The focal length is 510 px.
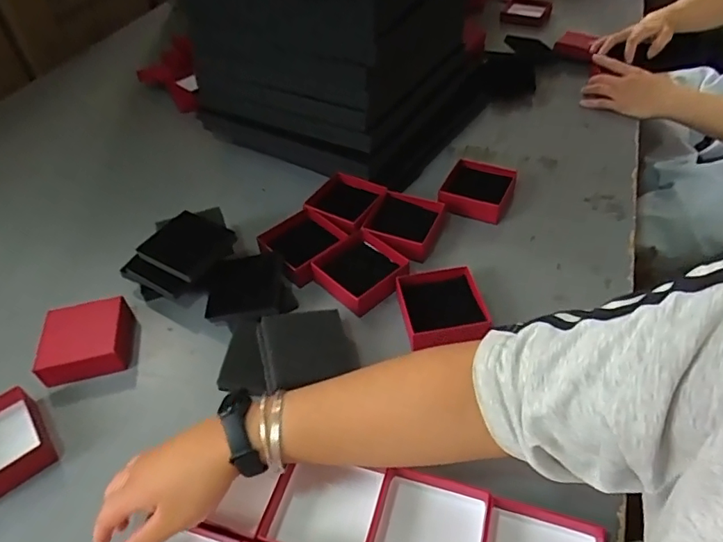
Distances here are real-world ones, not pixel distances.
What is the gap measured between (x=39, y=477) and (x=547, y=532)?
48.0cm

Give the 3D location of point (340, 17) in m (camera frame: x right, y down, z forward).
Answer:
(-0.025, -0.310, 0.621)

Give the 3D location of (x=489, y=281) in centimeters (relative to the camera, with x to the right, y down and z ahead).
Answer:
(15.9, 1.2, 63.0)

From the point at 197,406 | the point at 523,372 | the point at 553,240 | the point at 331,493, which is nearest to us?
the point at 523,372

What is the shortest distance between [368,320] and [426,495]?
21.2 cm

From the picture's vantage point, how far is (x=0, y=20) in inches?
43.58

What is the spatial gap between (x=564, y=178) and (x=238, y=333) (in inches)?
21.12

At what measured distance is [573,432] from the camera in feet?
1.025

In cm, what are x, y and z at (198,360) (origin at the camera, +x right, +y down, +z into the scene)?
(-18.5, 10.2, 57.5)

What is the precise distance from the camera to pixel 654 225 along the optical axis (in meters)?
0.950

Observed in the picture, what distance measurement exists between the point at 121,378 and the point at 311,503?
0.863ft

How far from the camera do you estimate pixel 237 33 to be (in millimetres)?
714

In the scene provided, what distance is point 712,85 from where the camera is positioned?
1159mm

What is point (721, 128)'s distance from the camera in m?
0.832

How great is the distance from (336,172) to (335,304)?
0.228 meters

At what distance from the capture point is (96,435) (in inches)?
20.56

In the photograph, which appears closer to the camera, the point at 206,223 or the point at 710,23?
the point at 206,223

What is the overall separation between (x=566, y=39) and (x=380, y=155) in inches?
17.49

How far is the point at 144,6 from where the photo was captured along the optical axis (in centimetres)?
148.7

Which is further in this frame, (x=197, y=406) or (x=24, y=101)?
(x=24, y=101)

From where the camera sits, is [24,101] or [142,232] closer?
[142,232]

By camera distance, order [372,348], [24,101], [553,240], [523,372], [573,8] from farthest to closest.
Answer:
[573,8] → [24,101] → [553,240] → [372,348] → [523,372]

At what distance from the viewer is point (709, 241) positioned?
92.5 cm
